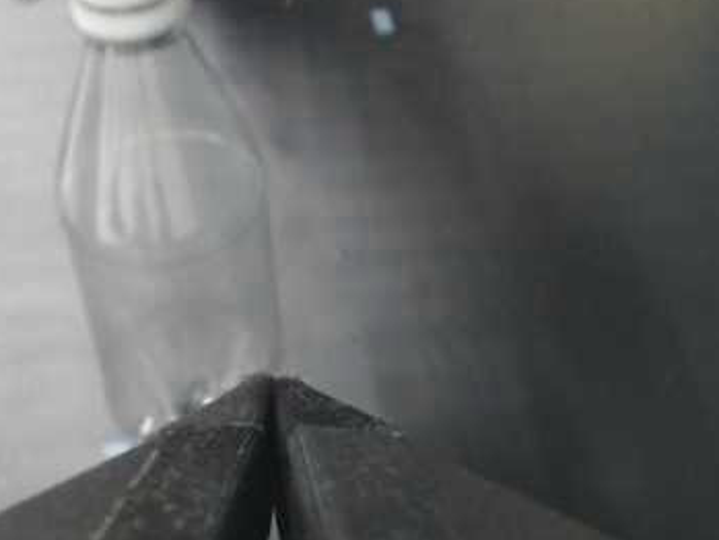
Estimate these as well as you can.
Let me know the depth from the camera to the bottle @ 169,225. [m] 0.321
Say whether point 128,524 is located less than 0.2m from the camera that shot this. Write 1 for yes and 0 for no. 1
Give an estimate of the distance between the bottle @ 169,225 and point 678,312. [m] 0.264
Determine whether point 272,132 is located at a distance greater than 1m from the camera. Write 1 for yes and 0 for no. 0
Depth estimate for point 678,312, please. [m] 0.523
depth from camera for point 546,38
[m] 0.667
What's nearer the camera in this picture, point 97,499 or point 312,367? point 97,499
